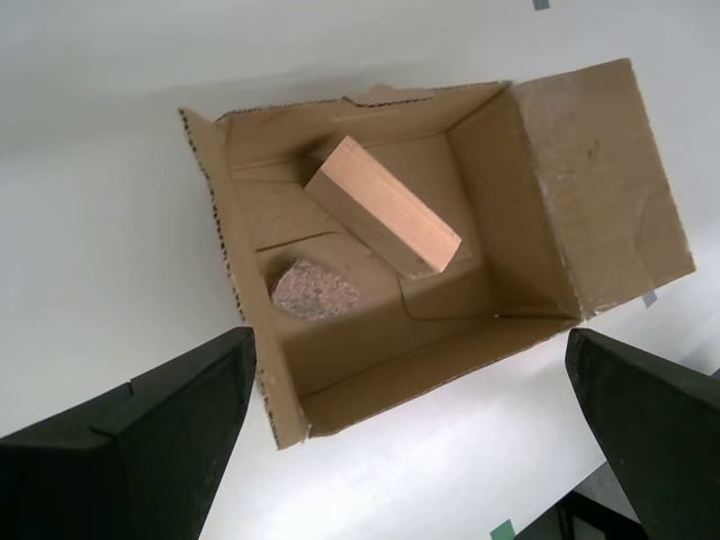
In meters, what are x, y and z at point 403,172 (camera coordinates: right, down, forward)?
(0.033, -0.099, 0.418)

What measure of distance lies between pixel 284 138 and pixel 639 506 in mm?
310

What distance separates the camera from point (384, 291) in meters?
0.40

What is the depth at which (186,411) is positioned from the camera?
2.91 inches

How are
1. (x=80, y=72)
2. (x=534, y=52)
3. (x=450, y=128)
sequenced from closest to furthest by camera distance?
(x=80, y=72)
(x=450, y=128)
(x=534, y=52)

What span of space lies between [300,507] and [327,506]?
0.02 m

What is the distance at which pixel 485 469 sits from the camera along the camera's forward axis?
0.44 meters

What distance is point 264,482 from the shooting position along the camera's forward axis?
0.36m

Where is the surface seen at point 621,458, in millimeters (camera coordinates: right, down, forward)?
(50, 36, 87)

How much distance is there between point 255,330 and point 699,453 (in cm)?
16.3

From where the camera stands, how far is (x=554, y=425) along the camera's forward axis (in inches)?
18.68

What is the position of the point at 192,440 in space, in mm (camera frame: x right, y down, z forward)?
(-30, 28, 76)

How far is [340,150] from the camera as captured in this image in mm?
330

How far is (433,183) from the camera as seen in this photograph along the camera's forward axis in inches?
16.92

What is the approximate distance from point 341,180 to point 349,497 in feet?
0.88

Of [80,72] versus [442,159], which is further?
[442,159]

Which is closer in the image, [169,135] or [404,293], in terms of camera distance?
[169,135]

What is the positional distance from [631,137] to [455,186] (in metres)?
0.17

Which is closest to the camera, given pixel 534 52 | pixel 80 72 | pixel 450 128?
pixel 80 72

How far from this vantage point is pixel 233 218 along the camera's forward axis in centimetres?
21.0

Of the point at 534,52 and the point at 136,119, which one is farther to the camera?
the point at 534,52

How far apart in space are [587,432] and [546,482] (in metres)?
0.08

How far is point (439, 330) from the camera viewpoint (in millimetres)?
420
